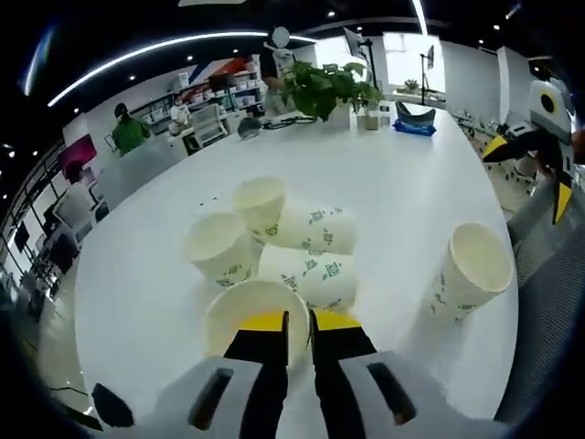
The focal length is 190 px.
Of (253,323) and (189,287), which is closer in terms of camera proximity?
(253,323)

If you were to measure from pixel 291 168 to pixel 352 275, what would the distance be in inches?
14.25

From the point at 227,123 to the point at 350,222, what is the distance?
3103 mm

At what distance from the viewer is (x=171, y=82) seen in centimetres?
337.5

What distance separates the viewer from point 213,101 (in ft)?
14.183

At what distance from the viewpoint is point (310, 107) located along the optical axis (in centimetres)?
65.5

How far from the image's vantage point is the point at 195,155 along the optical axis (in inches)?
33.37

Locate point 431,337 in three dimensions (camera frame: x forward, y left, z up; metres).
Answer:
(0.131, -0.137, -0.120)

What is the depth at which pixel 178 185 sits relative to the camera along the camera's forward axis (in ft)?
1.845

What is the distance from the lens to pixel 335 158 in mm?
481

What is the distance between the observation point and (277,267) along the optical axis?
15.9 cm

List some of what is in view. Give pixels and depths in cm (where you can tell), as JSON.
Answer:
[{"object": "white green-printed paper cup", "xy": [251, 315]}, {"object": "white bench", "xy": [393, 183], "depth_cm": 35.0}, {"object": "upright cup", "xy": [471, 267]}]

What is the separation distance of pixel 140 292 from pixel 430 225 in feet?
1.603

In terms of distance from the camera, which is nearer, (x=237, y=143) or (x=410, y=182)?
(x=410, y=182)

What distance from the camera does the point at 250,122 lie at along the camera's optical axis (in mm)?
832

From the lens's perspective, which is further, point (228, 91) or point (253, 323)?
point (228, 91)

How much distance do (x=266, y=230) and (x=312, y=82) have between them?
1.919 feet

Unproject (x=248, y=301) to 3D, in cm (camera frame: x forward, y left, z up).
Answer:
(12.3, 3.4, -5.7)
